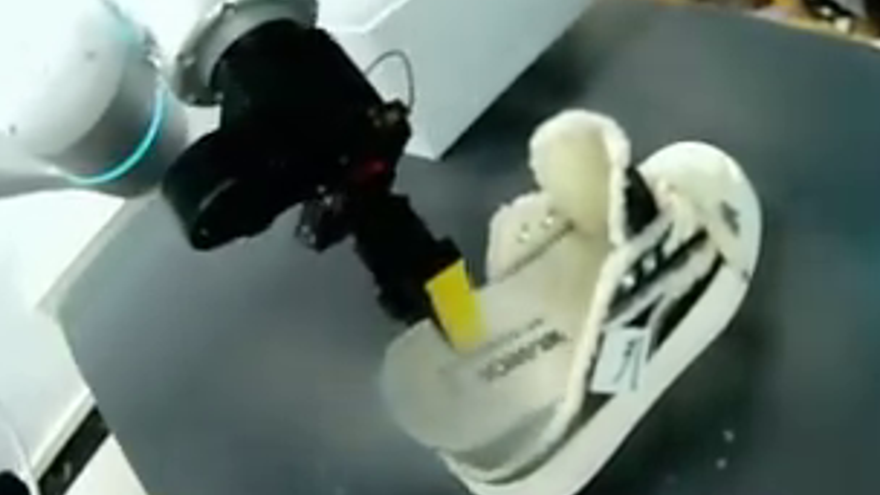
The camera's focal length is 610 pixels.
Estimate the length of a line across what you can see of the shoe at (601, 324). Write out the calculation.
Physical span ~ 12.1 cm
Endpoints: (491, 250), (675, 375)
Apparent span = sqrt((675 - 491)**2 + (375 - 250)**2) = 222 px
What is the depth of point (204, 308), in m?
0.539
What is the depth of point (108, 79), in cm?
28.1
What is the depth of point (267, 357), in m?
0.466
